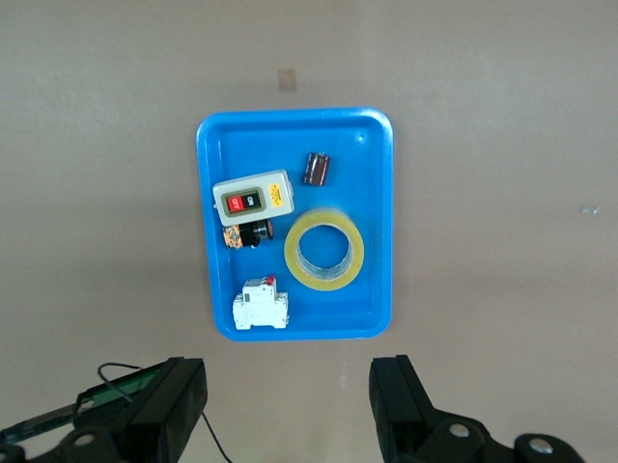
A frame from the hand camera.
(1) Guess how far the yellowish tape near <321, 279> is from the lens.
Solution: about 52.6 cm
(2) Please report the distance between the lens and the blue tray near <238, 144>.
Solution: about 52.8 cm
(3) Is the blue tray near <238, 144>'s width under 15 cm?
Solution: no
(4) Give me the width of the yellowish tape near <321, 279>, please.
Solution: about 10.7 cm
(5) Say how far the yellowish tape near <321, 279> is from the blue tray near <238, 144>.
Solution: about 22.3 cm
